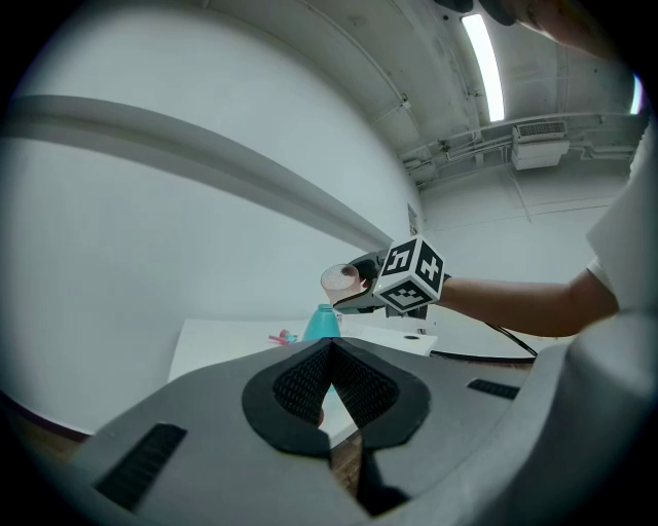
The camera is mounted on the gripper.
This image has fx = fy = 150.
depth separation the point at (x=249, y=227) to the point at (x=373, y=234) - 0.63 m
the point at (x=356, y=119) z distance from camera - 1.21 m
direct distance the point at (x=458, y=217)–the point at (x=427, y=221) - 0.51 m
